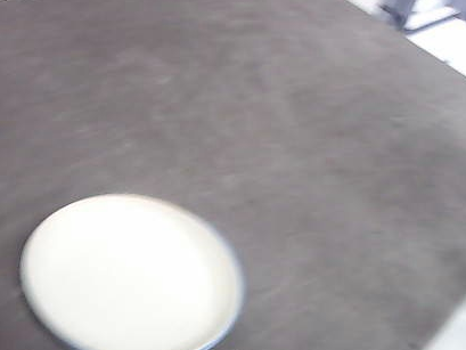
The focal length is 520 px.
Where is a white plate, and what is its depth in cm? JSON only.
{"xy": [131, 279], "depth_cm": 51.8}
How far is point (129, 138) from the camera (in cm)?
66.4
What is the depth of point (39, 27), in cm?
77.5
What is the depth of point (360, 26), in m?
1.026
